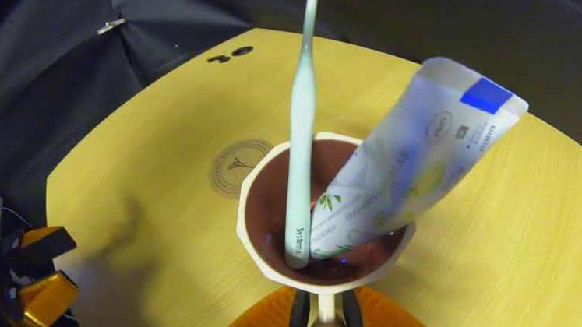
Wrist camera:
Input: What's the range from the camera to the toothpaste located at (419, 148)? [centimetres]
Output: 6.6 cm.
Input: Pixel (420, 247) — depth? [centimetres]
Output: 18.6 cm.
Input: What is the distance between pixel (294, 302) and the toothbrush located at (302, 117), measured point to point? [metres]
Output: 0.100 m.
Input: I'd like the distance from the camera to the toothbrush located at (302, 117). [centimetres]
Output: 10.9 cm.
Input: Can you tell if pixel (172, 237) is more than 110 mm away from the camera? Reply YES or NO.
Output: YES.
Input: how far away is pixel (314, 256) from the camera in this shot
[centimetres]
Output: 11.6 cm.
